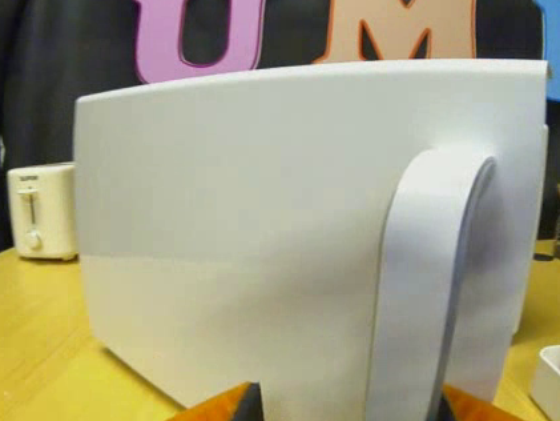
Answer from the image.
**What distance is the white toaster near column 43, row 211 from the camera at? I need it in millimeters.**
About 607 millimeters.

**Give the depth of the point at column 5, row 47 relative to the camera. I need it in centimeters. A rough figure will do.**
About 74 centimeters.

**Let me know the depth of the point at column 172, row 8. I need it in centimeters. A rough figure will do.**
About 75 centimeters.

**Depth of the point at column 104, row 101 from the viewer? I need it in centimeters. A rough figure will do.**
About 25 centimeters.

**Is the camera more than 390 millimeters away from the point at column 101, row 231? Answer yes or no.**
No.

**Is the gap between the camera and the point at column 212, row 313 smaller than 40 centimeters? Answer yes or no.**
Yes.

